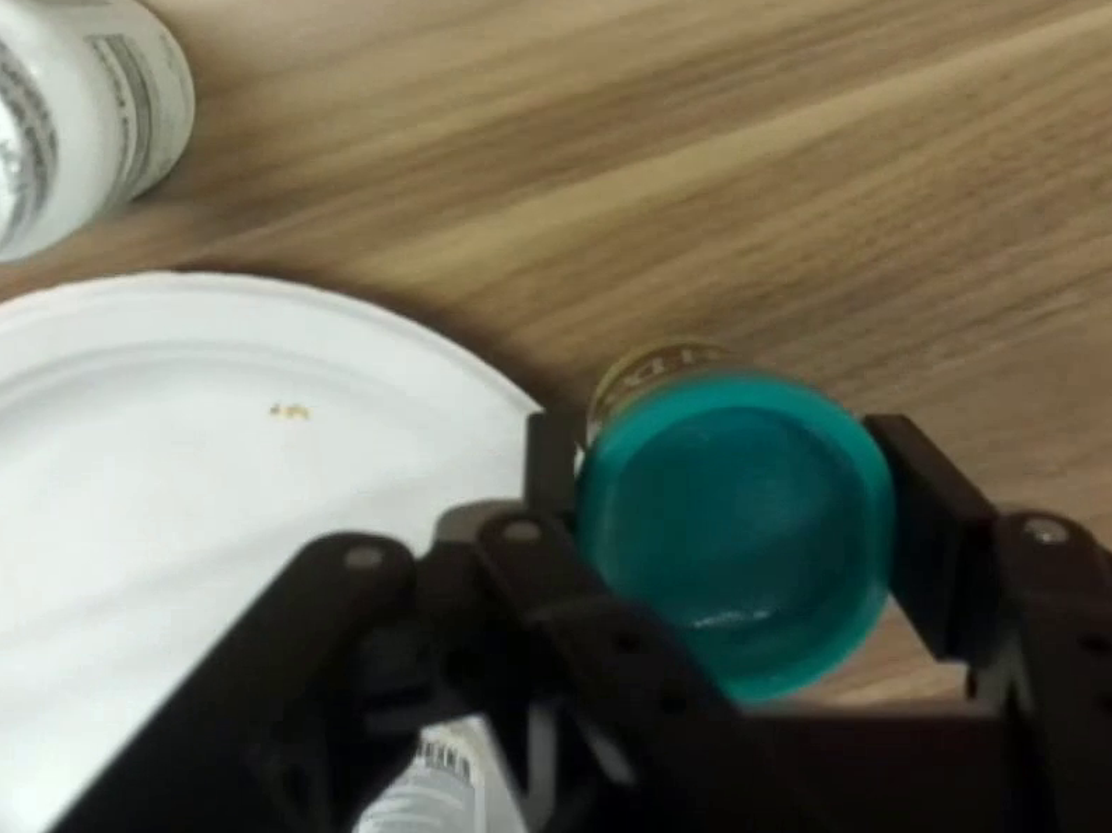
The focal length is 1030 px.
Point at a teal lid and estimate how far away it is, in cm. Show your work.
Location: (737, 499)
Endpoints: (628, 407), (870, 628)
Size in the image = sqrt((870 - 628)^2 + (628 - 407)^2) = 328 px
Real size ≈ 4.9 cm
Depth = focal length * real size / size in the image = 1030 * 4.9 / 328 = 15.4 cm
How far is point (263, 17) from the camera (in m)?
0.220
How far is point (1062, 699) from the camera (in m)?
0.088
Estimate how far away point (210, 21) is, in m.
0.220
